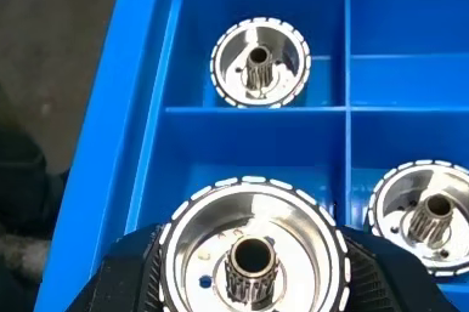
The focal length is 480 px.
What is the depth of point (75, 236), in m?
0.12
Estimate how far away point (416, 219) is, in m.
0.14
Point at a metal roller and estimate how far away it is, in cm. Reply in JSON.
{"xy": [253, 272], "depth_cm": 8.5}
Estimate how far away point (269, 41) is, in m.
0.17
